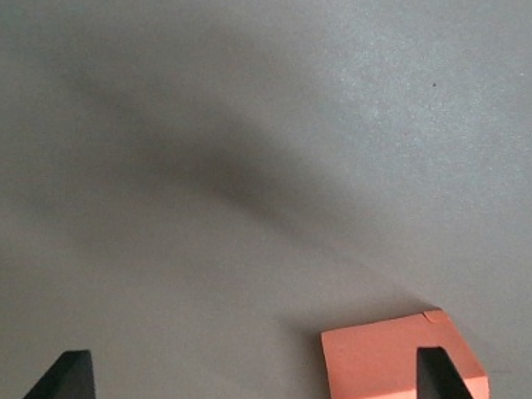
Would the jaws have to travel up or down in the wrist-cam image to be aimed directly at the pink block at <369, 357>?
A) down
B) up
A

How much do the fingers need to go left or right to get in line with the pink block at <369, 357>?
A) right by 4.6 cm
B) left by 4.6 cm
A

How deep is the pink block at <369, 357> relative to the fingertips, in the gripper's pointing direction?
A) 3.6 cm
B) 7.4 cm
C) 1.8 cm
B

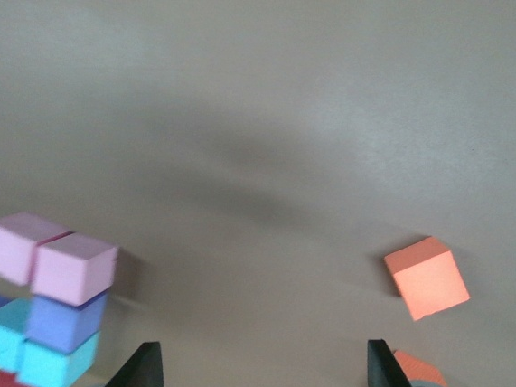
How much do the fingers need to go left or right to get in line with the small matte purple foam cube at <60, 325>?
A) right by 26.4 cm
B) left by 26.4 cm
B

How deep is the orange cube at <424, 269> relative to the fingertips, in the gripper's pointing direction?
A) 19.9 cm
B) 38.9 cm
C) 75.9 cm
A

